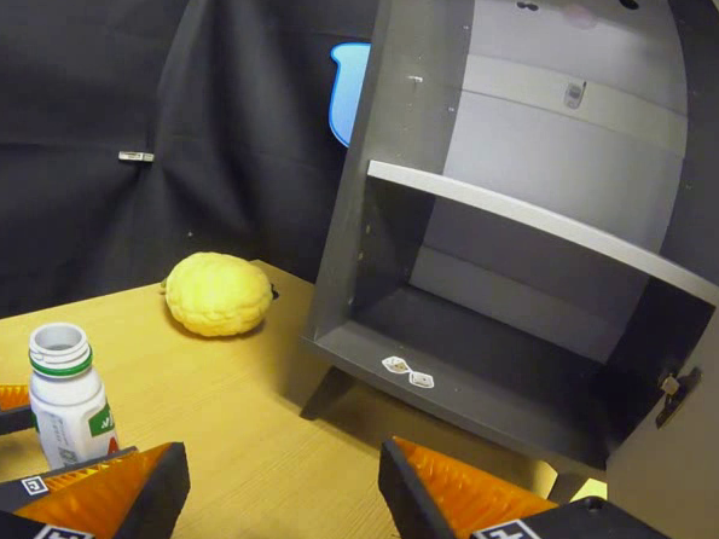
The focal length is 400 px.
What's the range from the camera to pixel (228, 41)?
Answer:
726 mm
What's the range from the camera to pixel (352, 334)?
Answer:
394 mm
What's the range from the camera to pixel (334, 163)?
Answer:
717 mm
What's the range from the camera to pixel (121, 213)?
Answer:
802 mm
What's the range from the camera to pixel (71, 284)?
Answer:
737 mm
What's the range from the camera to pixel (336, 464)?
Answer:
357 mm
Pixel (286, 297) is how far from the camera?
Answer:
684 mm
Kindly provide the distance between pixel (228, 41) and pixel (336, 464).
Answer:
958 mm
